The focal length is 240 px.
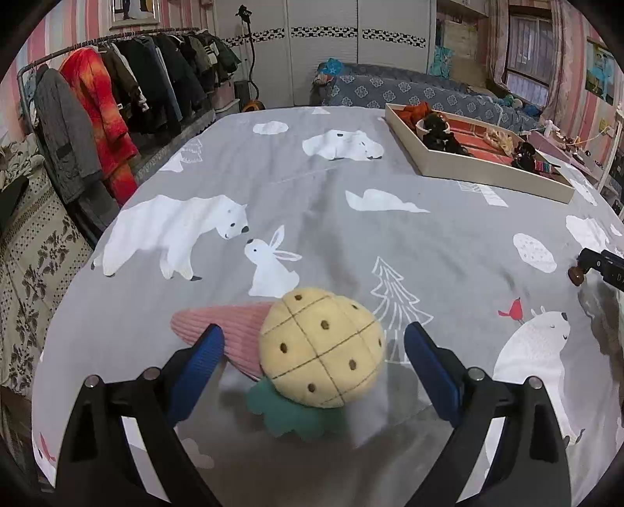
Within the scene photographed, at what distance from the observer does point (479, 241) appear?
0.592ft

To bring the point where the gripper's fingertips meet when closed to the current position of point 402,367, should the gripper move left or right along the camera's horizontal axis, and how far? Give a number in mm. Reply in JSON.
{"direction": "right", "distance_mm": 51}

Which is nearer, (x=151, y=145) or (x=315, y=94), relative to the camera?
(x=151, y=145)

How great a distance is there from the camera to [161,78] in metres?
0.952

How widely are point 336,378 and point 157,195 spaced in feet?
0.899

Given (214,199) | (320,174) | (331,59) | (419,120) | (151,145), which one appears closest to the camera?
(214,199)

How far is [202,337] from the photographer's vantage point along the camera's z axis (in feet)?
0.311

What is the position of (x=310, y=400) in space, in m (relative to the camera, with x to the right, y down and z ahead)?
(-0.001, 0.062, 0.091)

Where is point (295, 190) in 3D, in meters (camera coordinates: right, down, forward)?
(-0.017, -0.065, 0.232)

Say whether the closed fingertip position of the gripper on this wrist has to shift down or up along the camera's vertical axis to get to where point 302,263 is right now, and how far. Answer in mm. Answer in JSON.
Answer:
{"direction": "up", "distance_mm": 29}

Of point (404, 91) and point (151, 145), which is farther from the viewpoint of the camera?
point (151, 145)

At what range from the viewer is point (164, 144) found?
1.370 m

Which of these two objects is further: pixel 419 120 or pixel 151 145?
pixel 151 145

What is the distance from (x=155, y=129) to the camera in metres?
1.189

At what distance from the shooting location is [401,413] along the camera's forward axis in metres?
0.101

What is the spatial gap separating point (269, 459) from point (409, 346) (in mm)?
92

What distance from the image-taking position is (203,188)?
9.55 inches

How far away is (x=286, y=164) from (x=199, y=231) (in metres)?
0.132

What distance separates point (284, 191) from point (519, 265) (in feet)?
0.787

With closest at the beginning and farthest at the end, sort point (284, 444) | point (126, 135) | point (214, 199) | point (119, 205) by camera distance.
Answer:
point (284, 444) < point (214, 199) < point (126, 135) < point (119, 205)

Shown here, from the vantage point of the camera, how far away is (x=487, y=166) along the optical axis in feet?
0.738

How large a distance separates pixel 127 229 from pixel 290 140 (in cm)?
24.5

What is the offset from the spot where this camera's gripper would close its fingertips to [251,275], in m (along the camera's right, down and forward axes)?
(-0.043, -0.021, 0.033)

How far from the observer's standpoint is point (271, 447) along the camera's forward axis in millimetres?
91

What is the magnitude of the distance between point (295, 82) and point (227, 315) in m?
3.578

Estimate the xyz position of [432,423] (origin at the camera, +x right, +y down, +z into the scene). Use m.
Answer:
(0.064, 0.090, 0.094)

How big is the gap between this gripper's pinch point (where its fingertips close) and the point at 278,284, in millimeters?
39
